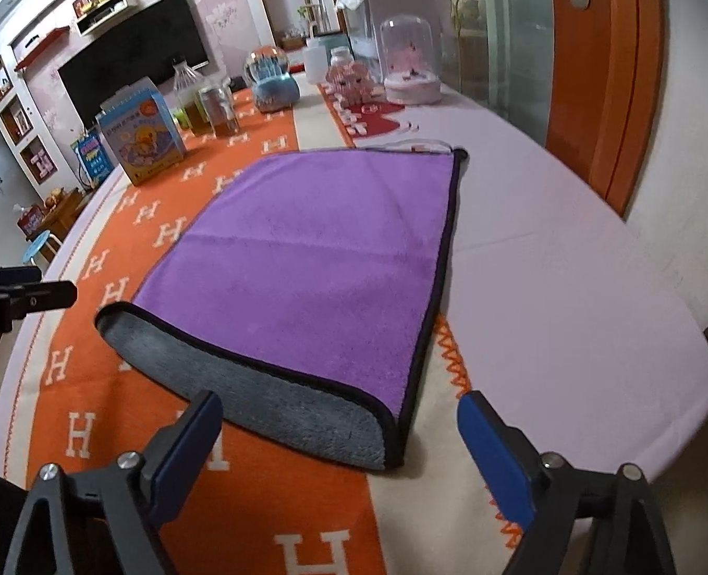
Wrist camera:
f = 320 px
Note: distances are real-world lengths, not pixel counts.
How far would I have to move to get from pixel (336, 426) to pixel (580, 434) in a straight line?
15.4 centimetres
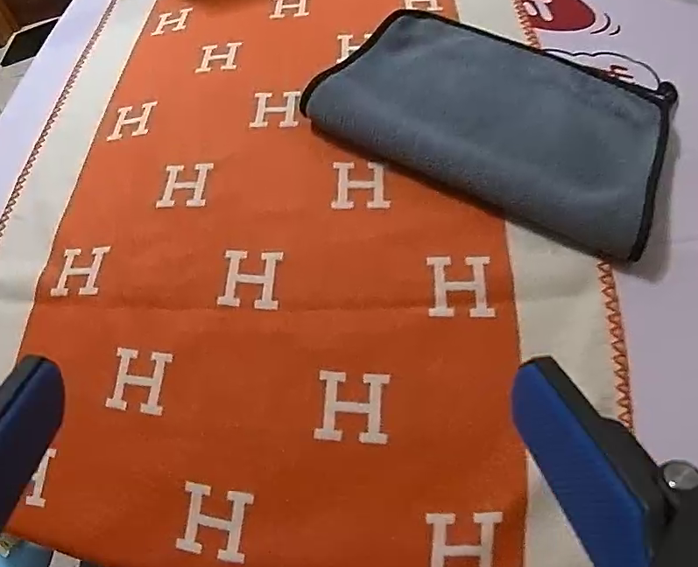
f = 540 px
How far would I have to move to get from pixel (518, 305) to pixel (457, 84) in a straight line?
21.1 centimetres
